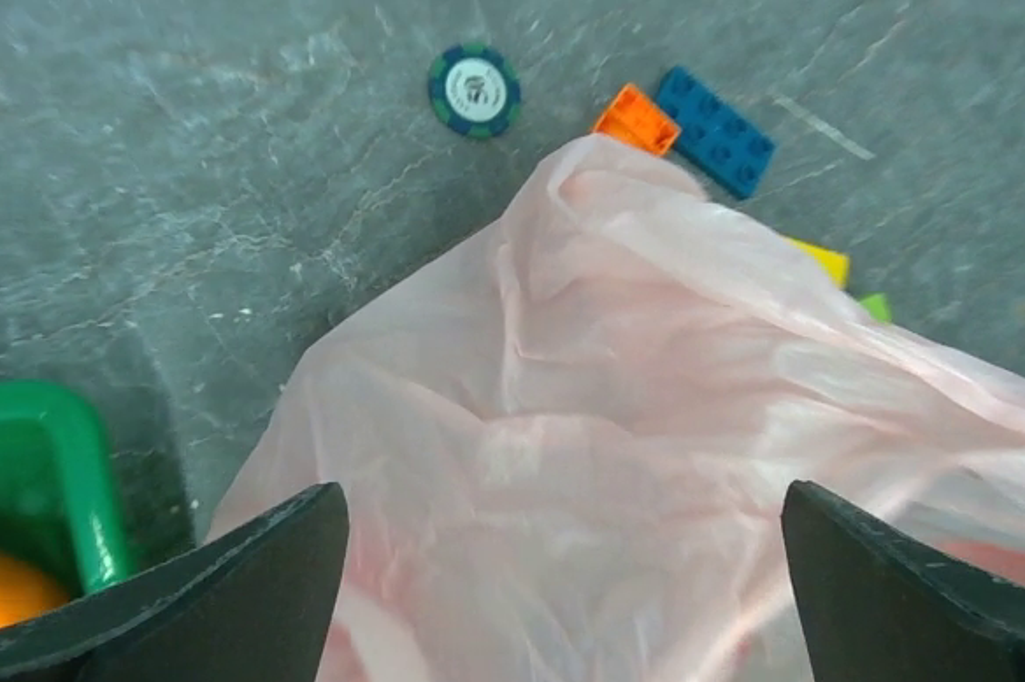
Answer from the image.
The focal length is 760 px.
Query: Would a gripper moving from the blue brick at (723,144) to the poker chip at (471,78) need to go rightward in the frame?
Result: No.
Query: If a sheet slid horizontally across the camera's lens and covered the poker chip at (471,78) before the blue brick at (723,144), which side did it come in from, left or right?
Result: Left.
